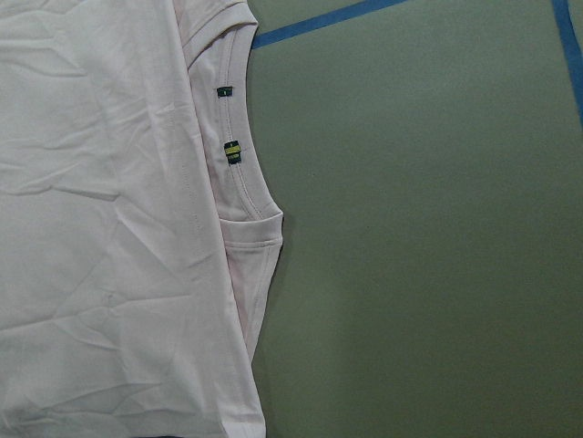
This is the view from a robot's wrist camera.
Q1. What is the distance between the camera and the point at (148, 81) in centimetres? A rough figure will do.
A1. About 36 centimeters.

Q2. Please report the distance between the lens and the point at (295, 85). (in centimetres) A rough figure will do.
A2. About 33 centimeters.

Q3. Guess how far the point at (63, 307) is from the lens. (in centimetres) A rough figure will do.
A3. About 36 centimeters.

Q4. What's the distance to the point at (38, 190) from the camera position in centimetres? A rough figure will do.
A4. About 38 centimeters.

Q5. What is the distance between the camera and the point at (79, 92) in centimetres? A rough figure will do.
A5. About 38 centimeters.

